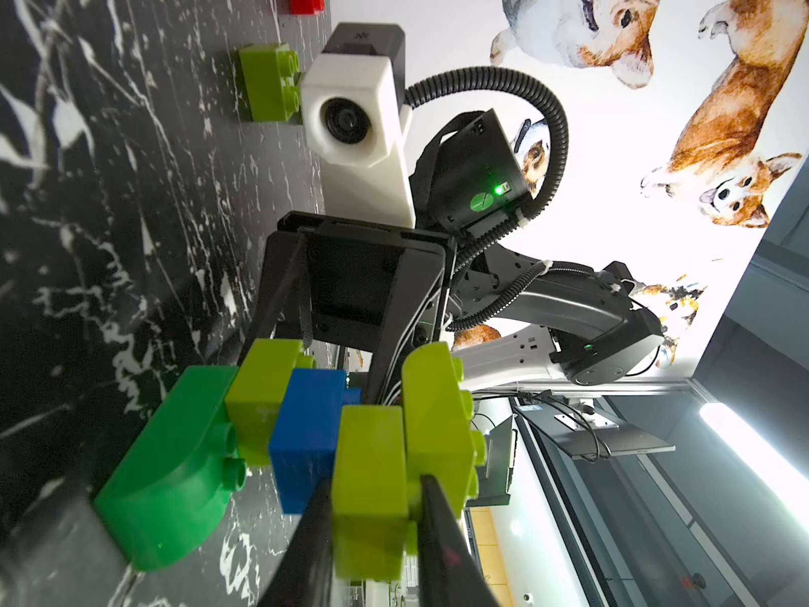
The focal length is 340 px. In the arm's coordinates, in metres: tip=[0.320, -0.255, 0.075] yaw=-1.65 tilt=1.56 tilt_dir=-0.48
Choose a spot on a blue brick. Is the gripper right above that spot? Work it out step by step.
Blue brick: pixel (306, 428)
Where the gripper would land: (206, 490)
Error right in the image ≈ -0.002 m
Error up in the image ≈ 0.016 m
Image right, in the arm's axes = (cos(yaw), sin(yaw)) = (cos(-1.65), sin(-1.65)) = (-0.079, -0.997)
Image up, in the arm's axes = (-sin(yaw), cos(yaw)) = (0.997, -0.079)
Move = error right * image right + error up * image up = -0.002 * (-0.079, -0.997) + 0.016 * (0.997, -0.079) = (0.016, 0.001) m
Target = tip + move = (0.320, -0.255) + (0.016, 0.001) = (0.336, -0.254) m
Distance to move = sqrt(0.016^2 + 0.001^2) = 0.016 m
Lined up (within 0.02 m)? 0.016 < 0.02, so yes
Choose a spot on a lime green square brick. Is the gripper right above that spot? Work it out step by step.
Lime green square brick: pixel (255, 397)
Where the gripper would land: (206, 490)
Error right in the image ≈ -0.001 m
Error up in the image ≈ 0.026 m
Image right, in the arm's axes = (cos(yaw), sin(yaw)) = (cos(-1.65), sin(-1.65)) = (-0.079, -0.997)
Image up, in the arm's axes = (-sin(yaw), cos(yaw)) = (0.997, -0.079)
Move = error right * image right + error up * image up = -0.001 * (-0.079, -0.997) + 0.026 * (0.997, -0.079) = (0.026, -0.001) m
Target = tip + move = (0.320, -0.255) + (0.026, -0.001) = (0.346, -0.256) m
Distance to move = sqrt(0.026^2 + (-0.001)^2) = 0.026 m
Lined up (within 0.02 m)? 0.026 >= 0.02, so no
